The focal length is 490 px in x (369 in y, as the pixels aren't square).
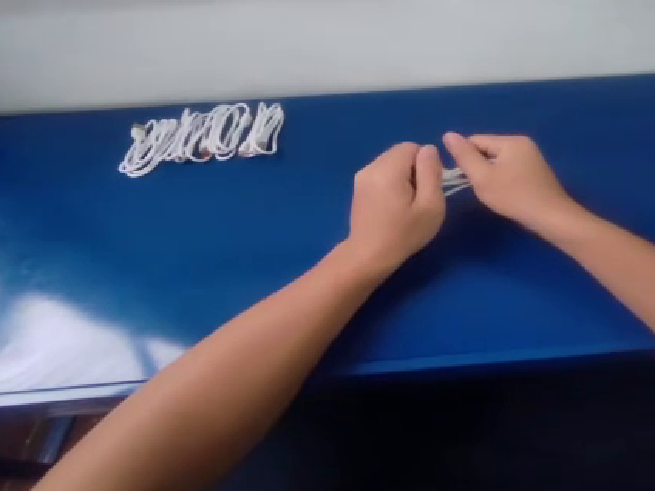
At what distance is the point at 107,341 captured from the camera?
94.1 centimetres

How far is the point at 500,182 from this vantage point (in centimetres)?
35.1

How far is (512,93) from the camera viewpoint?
21.08 inches

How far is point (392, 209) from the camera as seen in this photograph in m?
0.350

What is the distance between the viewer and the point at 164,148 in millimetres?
548

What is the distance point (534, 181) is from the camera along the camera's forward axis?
349 millimetres

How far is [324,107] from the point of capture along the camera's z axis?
22.04 inches
